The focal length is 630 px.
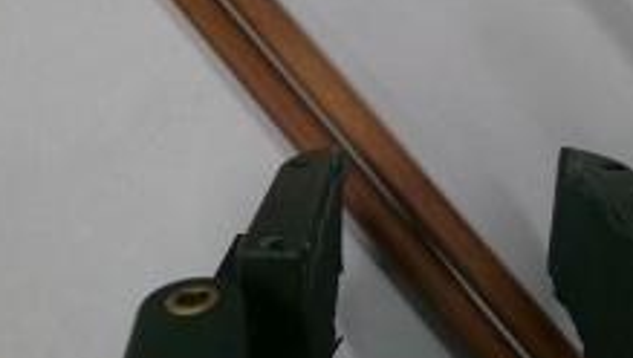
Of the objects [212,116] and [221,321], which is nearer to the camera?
[221,321]

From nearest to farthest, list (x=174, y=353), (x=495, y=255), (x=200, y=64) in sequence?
1. (x=174, y=353)
2. (x=495, y=255)
3. (x=200, y=64)

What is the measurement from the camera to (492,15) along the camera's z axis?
5.01 inches

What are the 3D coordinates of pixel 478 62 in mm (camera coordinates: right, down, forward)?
(33, -24, 124)

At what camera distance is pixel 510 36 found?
125 mm

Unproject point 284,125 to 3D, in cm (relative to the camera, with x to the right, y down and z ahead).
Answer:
(-0.6, -1.1, 12.4)

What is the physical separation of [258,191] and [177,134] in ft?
0.07

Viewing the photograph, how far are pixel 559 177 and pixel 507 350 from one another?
0.111 feet

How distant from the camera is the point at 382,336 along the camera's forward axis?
0.356ft

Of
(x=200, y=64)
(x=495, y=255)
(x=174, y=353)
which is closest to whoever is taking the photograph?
(x=174, y=353)

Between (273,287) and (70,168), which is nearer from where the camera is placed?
(273,287)

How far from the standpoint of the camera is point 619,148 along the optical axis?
0.374 ft

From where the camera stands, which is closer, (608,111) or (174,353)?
(174,353)

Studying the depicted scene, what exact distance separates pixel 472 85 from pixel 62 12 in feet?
0.29

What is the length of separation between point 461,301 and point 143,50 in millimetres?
82

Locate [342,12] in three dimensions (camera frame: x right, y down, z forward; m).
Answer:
(0.006, -0.035, 0.132)

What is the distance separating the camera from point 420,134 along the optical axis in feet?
0.40

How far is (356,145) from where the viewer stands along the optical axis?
120 mm

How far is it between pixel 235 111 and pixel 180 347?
7.3 cm

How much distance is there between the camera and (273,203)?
0.261 feet

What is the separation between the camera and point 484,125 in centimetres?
11.9

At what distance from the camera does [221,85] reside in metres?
0.13

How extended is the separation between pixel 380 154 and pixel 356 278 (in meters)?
0.02
